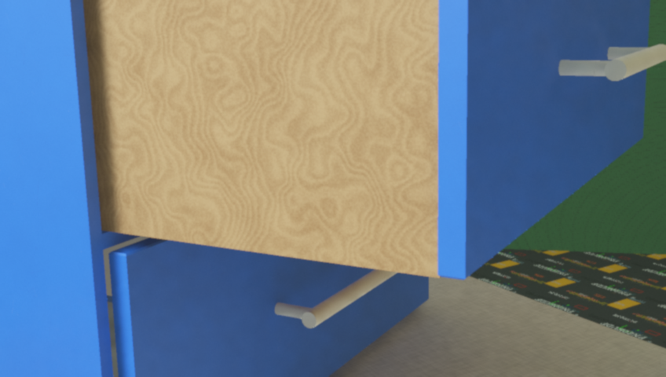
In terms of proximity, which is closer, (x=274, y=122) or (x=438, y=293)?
(x=274, y=122)

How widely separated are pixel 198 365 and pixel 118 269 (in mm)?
90

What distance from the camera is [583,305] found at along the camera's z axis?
119.69 inches

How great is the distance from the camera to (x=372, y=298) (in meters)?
0.712

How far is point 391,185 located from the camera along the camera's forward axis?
1.212ft

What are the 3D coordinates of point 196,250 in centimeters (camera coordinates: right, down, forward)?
(-7.8, 3.5, 50.1)

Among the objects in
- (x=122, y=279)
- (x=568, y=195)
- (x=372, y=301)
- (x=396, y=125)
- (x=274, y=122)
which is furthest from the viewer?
(x=372, y=301)

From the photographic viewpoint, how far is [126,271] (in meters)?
0.452

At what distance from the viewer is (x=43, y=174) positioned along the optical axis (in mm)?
449

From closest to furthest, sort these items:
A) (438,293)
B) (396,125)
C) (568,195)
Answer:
(396,125) < (568,195) < (438,293)

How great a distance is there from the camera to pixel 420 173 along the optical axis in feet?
1.187

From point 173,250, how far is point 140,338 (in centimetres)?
5.1

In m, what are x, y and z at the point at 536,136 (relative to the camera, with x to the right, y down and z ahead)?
(0.100, -0.026, 0.432)

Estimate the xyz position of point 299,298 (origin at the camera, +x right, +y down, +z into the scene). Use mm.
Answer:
(-23, 77, 609)

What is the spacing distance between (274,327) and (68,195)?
0.625 ft

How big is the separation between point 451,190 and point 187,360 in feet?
0.724

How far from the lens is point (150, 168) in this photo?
0.433 metres

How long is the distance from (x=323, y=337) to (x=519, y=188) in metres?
0.271

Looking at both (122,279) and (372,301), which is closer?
(122,279)

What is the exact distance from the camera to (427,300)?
33.30 inches

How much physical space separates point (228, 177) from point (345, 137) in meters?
0.066

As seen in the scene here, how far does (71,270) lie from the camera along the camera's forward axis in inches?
17.84

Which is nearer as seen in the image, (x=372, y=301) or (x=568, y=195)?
(x=568, y=195)
